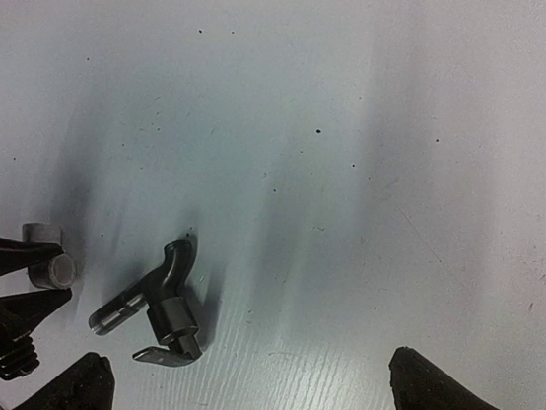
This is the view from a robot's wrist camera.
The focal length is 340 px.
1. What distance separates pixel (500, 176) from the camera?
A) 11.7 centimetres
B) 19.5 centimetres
B
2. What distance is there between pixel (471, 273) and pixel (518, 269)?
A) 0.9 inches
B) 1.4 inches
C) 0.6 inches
B
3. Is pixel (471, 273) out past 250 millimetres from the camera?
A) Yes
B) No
B
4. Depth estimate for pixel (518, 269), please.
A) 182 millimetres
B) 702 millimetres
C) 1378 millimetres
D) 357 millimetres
A
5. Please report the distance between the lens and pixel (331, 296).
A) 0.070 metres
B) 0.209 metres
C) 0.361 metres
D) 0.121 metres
B
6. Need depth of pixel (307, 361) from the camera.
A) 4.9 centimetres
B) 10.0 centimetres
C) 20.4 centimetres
C
